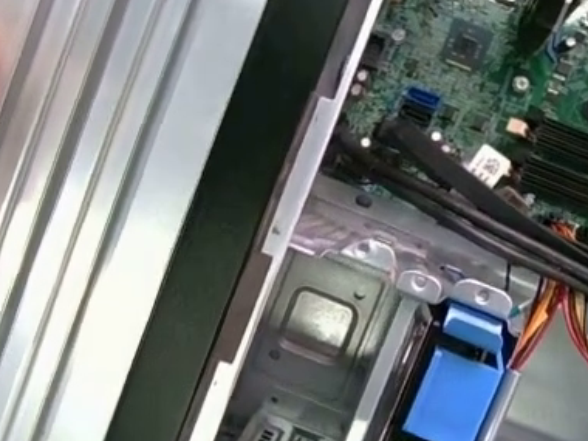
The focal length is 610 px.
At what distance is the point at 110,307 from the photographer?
0.356m

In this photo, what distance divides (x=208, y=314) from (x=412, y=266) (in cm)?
5.9

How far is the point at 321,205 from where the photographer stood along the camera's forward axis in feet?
1.070

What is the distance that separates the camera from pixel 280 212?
0.166m

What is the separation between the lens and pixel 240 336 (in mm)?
170

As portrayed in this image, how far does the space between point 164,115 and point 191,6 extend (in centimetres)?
6.0

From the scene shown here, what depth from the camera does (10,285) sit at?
14.40 inches

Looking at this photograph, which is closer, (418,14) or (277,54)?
(277,54)

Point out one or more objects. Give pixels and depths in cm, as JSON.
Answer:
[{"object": "slatted table", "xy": [75, 115], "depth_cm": 35.5}]

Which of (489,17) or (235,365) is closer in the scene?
(235,365)

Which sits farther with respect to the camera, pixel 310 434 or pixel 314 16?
pixel 310 434

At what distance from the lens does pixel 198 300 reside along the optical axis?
16.4cm

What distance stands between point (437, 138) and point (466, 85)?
1.29 inches

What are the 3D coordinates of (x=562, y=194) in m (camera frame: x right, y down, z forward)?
(0.133, -0.013, 0.290)

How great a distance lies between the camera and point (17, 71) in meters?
0.359

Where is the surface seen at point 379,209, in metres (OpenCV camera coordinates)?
(0.045, -0.006, 0.319)

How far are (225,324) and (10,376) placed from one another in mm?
254

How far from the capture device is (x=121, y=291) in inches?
13.95
